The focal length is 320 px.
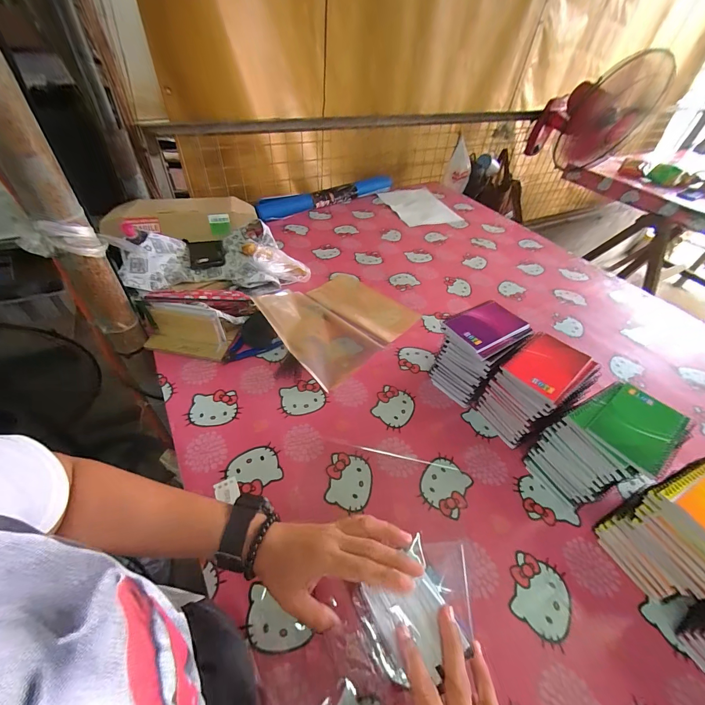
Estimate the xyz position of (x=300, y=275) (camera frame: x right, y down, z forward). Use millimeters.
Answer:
(-135, -201, 843)

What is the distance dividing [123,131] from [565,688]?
1396 millimetres

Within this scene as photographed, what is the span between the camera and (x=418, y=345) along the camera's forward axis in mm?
705

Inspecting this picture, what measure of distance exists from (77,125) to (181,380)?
3.079 feet

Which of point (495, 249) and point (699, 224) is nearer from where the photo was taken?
point (495, 249)

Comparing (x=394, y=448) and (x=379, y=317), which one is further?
(x=379, y=317)

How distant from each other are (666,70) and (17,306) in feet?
9.794

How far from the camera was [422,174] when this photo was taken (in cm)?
146.7

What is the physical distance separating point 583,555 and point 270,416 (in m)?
0.498

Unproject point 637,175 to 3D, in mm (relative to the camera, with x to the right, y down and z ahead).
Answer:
(1505, -933, 1714)

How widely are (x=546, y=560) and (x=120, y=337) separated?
0.776m

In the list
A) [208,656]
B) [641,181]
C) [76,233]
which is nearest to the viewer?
[208,656]

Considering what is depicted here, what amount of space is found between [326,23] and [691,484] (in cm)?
142.2

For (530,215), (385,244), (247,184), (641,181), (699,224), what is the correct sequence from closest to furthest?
1. (385,244)
2. (247,184)
3. (699,224)
4. (641,181)
5. (530,215)

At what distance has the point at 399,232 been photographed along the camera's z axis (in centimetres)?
106.3

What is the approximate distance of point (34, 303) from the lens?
5.092 feet

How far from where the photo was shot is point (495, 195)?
5.363 ft

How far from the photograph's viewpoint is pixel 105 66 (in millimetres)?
793

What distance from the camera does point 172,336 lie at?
656mm

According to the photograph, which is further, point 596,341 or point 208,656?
point 596,341

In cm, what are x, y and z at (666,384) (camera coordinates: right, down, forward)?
(65.5, 6.6, 67.7)

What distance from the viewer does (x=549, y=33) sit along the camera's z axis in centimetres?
152.8

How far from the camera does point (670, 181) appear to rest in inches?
62.65
